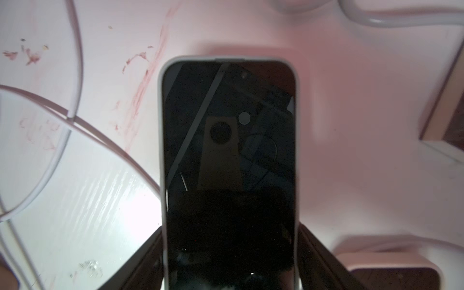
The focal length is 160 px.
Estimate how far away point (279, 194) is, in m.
0.09
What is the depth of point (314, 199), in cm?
12.2
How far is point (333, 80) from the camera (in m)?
0.12
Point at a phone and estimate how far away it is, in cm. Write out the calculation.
Location: (211, 257)
Edges: (161, 173), (295, 173)
Apparent size = 295 − 161 = 134 px
True size ≈ 6.9 cm
Distance = focal length × true size ÷ apparent size = 160 × 6.9 ÷ 134 = 8.2 cm
